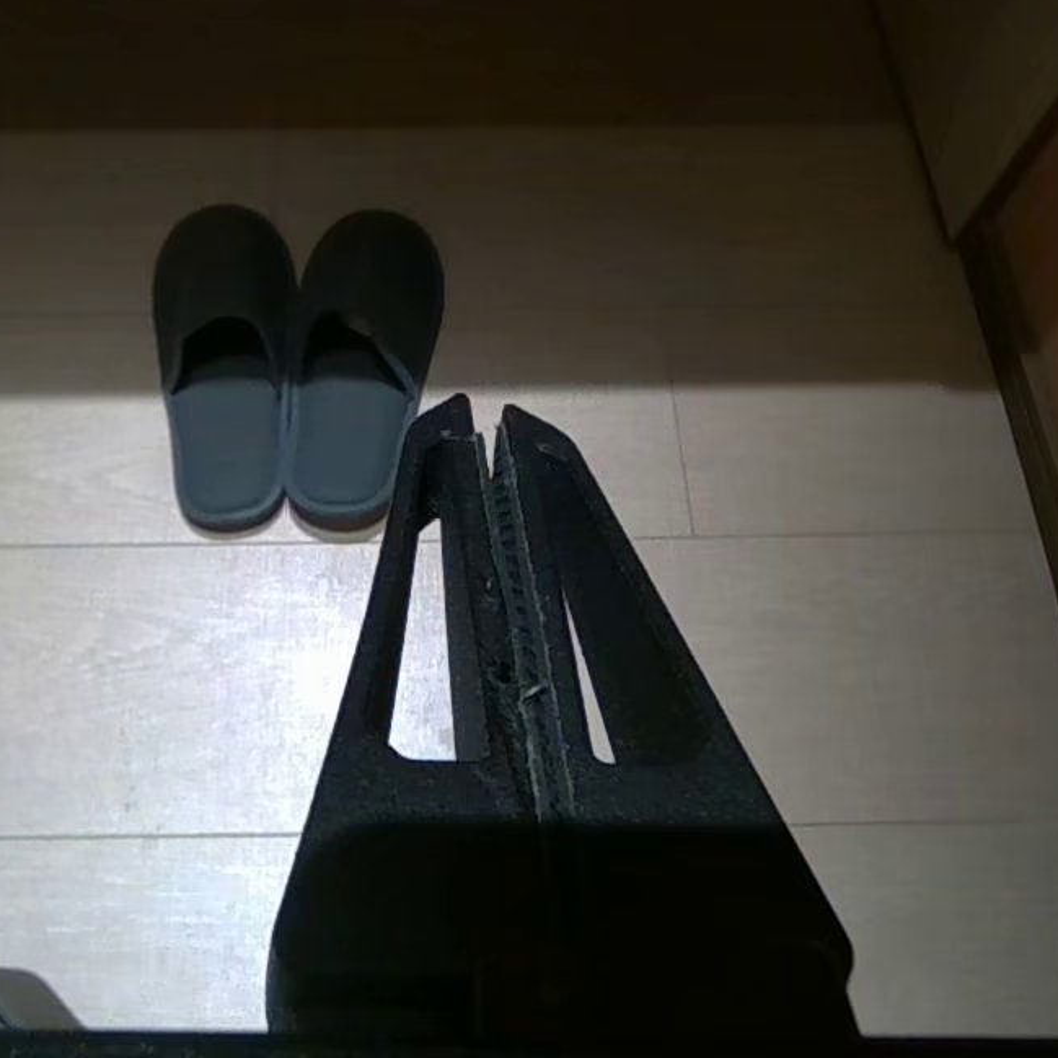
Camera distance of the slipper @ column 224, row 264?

780 mm.

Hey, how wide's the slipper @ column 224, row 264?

92 mm.

